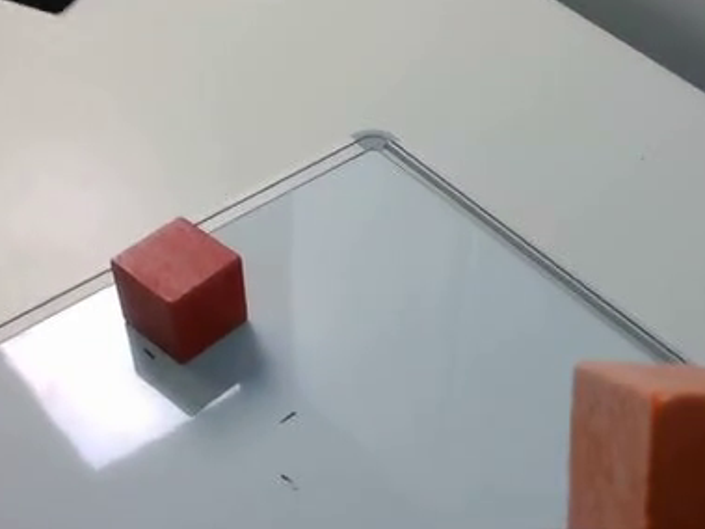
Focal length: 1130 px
Please give distance of the board at (518, 252) from the red cube at (183, 287). [cm] Use a full sentence. Answer: distance from the board at (518, 252) to the red cube at (183, 287) is roughly 21.7 cm
Is the camera closer to the board at (518, 252) than to the red cube at (183, 287)? Answer: no
What distance separates the spot at pixel (116, 317) from the camera? [cm] Tell me briefly. Answer: The depth of the spot at pixel (116, 317) is 64.8 cm.
Judging from the image, how far is the spot at pixel (116, 317) from the spot at pixel (17, 364)? [cm] Use a full sentence. Answer: The spot at pixel (116, 317) and the spot at pixel (17, 364) are 5.9 cm apart.
Depth ordering question: the spot at pixel (212, 246) in front of the spot at pixel (402, 213) relative to the camera? Answer: yes
Of the spot at pixel (337, 390) and the spot at pixel (222, 222), which is a longer way from the camera? Use a full sentence. Answer: Between the spot at pixel (337, 390) and the spot at pixel (222, 222), the greater distance from the camera belongs to the spot at pixel (222, 222).
